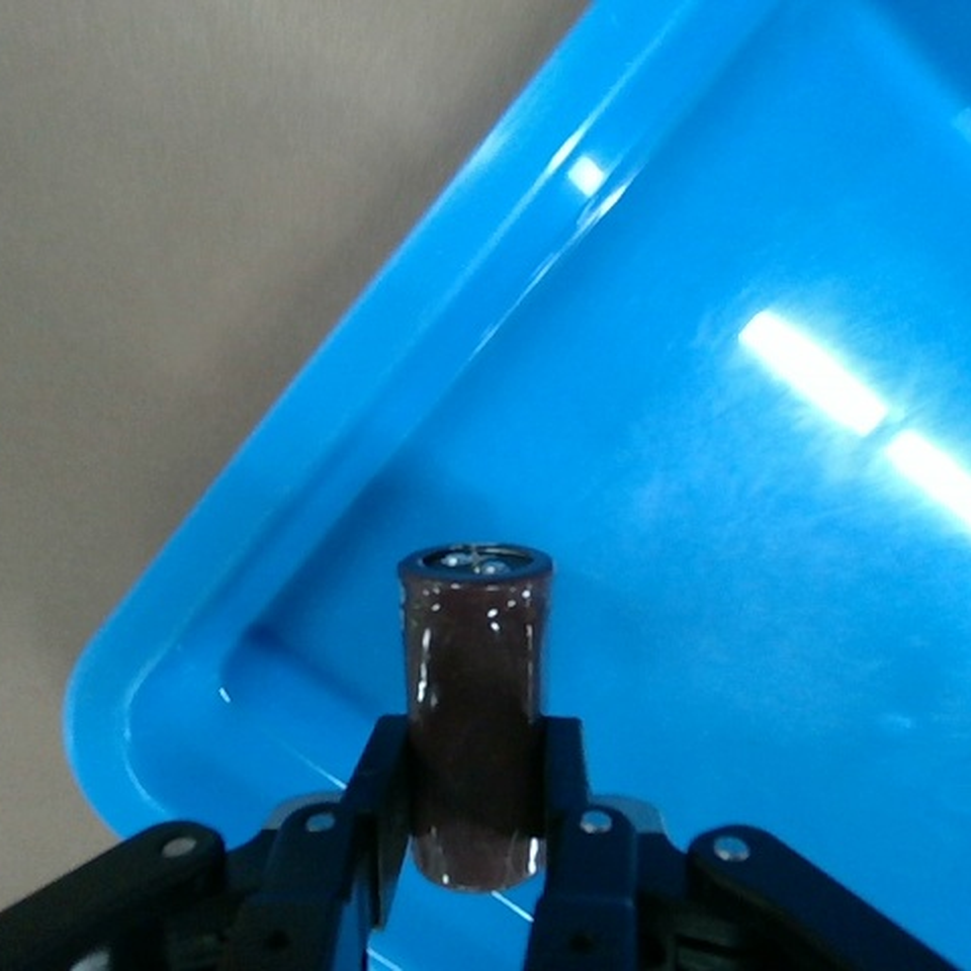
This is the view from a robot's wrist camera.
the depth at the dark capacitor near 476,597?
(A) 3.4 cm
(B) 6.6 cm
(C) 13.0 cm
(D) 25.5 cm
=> C
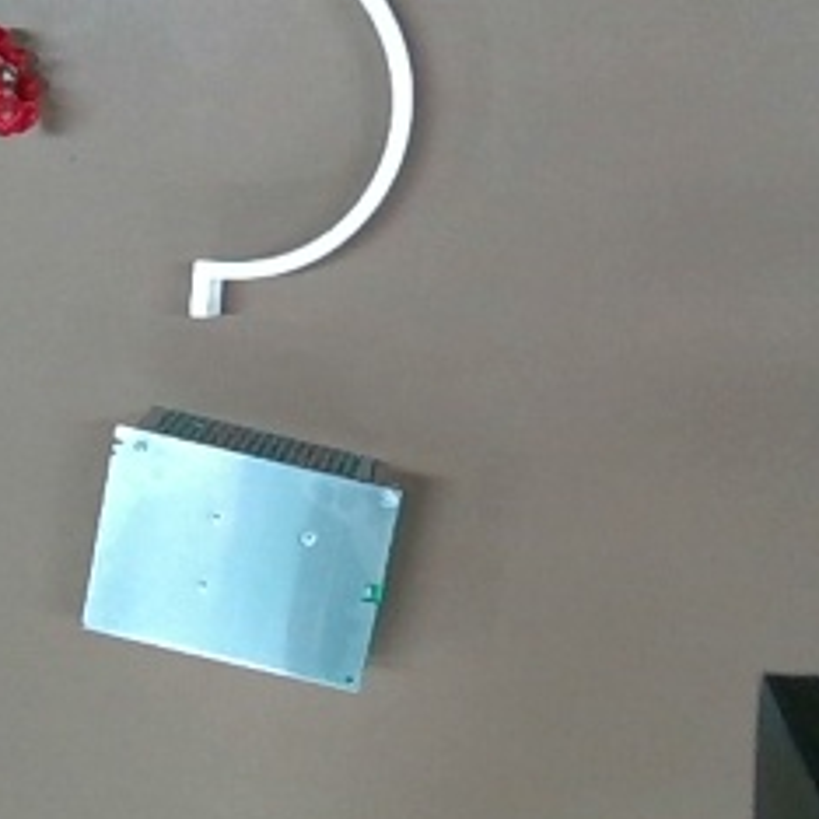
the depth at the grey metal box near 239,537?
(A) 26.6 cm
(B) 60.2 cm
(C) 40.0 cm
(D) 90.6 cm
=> B
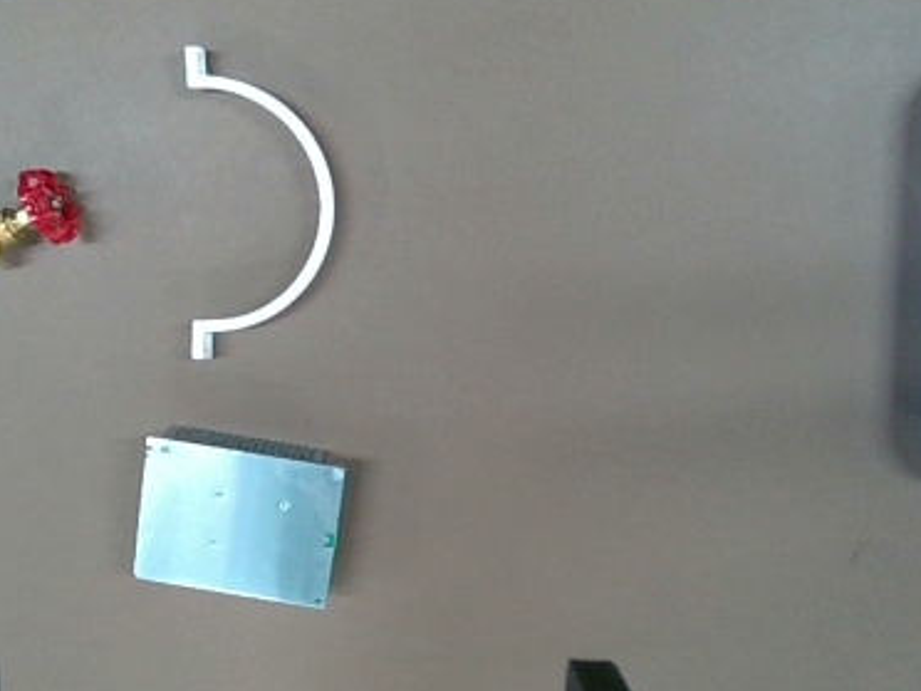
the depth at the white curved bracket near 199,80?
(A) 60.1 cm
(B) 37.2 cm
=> A
